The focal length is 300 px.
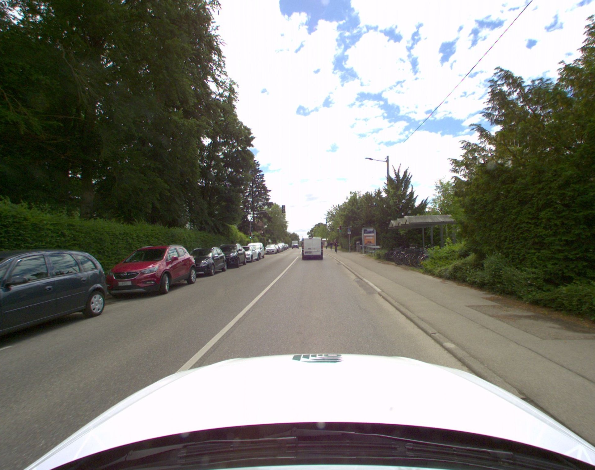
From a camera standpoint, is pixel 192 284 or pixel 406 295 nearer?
pixel 406 295

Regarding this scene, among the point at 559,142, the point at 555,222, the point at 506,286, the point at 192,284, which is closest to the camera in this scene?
the point at 559,142

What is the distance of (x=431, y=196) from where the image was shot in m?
20.3

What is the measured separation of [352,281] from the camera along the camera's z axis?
1104 cm

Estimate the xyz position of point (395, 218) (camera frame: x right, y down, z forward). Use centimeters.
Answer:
(721, -115, 2149)

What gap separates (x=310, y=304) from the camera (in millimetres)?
7222

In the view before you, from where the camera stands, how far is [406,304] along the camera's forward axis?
21.8 ft

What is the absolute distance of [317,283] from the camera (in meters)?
10.9

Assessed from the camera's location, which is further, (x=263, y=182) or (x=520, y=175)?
(x=263, y=182)

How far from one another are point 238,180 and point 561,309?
28.9 metres

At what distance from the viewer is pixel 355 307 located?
22.5 ft

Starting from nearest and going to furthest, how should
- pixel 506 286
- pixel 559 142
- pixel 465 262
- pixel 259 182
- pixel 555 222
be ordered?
1. pixel 559 142
2. pixel 555 222
3. pixel 506 286
4. pixel 465 262
5. pixel 259 182

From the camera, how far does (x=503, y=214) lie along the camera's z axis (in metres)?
7.07

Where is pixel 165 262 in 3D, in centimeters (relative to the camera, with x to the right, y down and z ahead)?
(-452, 93, 1057)

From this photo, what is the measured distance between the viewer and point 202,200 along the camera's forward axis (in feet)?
83.3

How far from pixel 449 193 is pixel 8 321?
35.9 ft

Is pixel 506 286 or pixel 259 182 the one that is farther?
pixel 259 182

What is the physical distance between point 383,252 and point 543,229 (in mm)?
15887

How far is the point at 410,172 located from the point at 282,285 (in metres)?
17.2

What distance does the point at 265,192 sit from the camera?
7989 centimetres

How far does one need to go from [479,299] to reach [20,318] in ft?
30.7

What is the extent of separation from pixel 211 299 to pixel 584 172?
8786mm

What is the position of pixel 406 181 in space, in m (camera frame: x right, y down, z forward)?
(8.62, -4.11, 23.14)
